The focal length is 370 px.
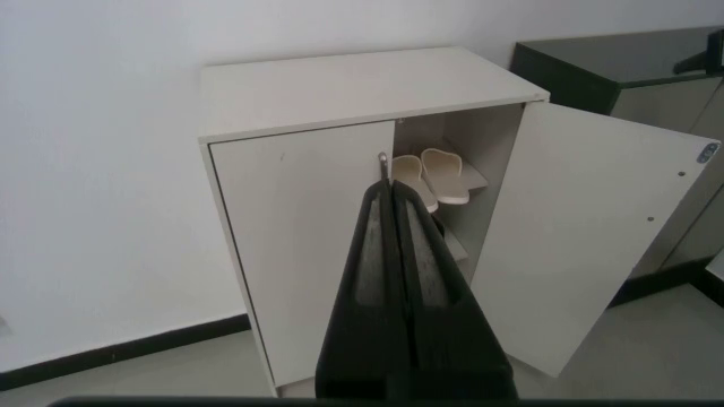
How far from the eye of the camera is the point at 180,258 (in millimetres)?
946

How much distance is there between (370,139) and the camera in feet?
1.800

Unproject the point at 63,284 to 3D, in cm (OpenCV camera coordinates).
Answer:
(-71.3, 18.0, 88.6)

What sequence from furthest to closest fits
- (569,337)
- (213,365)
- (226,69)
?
(213,365)
(569,337)
(226,69)

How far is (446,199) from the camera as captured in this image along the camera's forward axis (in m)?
0.716

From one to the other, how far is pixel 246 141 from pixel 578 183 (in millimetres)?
559

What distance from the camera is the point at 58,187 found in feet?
2.451

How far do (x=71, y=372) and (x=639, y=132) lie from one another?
1458mm

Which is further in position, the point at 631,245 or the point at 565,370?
the point at 565,370

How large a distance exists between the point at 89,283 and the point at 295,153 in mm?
740

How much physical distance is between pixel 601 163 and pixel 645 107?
22.1 cm

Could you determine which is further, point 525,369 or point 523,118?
point 525,369

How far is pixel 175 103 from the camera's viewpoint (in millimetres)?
721

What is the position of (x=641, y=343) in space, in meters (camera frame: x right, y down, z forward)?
(0.962, 0.459, 1.264)

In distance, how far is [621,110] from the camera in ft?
2.274

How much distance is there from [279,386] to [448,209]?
642 mm

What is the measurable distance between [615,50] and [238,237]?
89.5cm

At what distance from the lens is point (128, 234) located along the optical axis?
860 millimetres

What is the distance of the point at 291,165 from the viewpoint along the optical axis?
0.527 metres

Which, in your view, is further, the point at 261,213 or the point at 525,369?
the point at 525,369

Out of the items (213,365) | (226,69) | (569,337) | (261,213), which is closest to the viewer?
(261,213)

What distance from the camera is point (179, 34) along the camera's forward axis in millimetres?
658

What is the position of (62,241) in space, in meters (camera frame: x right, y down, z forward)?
(-0.663, 0.071, 0.820)
